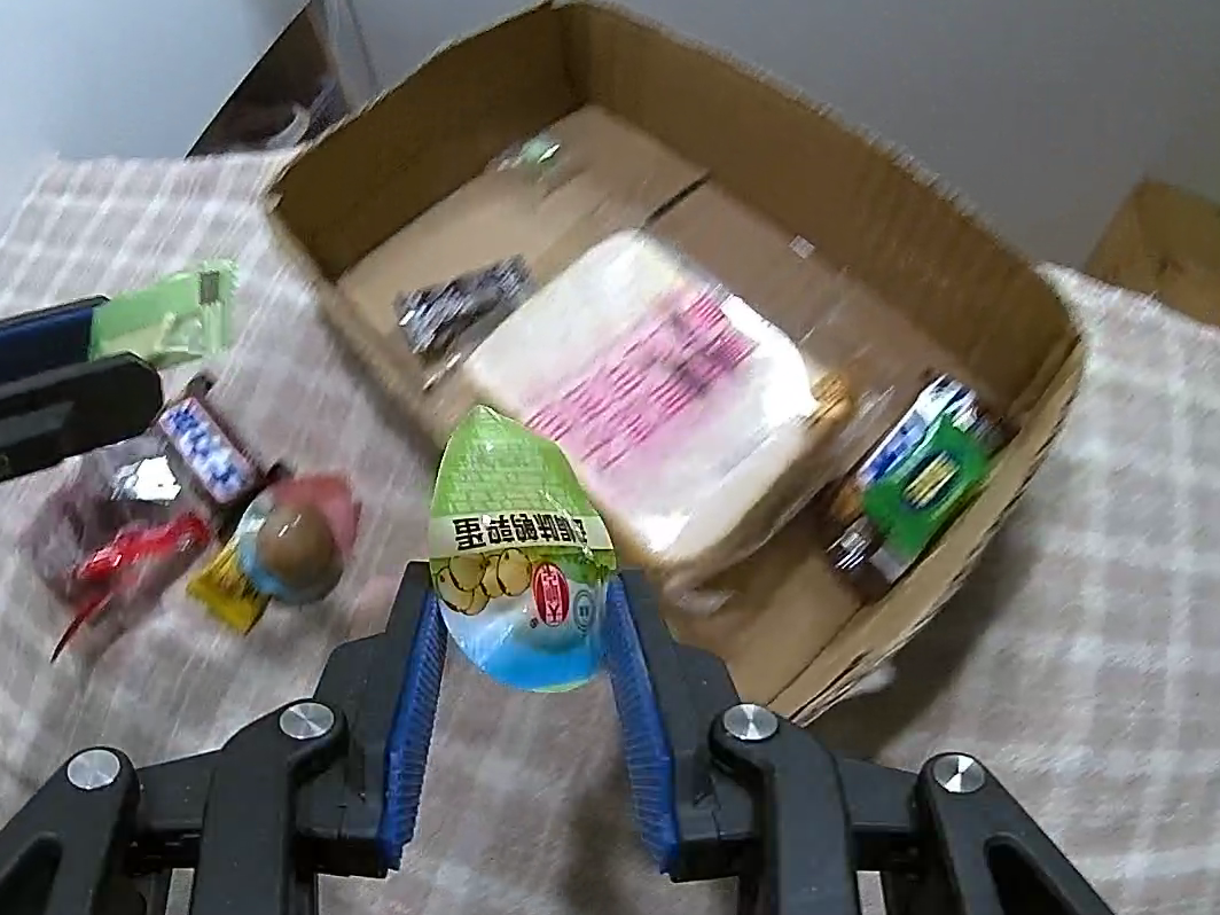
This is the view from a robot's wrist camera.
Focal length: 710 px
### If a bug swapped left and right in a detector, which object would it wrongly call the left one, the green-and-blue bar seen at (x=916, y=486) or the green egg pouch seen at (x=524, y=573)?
The green-and-blue bar.

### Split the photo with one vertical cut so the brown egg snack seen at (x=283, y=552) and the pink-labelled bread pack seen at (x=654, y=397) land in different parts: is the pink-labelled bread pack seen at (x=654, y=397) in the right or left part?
Right.

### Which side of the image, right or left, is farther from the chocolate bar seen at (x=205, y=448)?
Right.

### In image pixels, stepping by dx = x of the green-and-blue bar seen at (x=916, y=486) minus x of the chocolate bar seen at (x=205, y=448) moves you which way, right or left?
Right.

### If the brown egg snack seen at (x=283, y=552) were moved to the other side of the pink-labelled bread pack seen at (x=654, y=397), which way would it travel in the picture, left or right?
Right.

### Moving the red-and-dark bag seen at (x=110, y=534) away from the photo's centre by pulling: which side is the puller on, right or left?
Left.

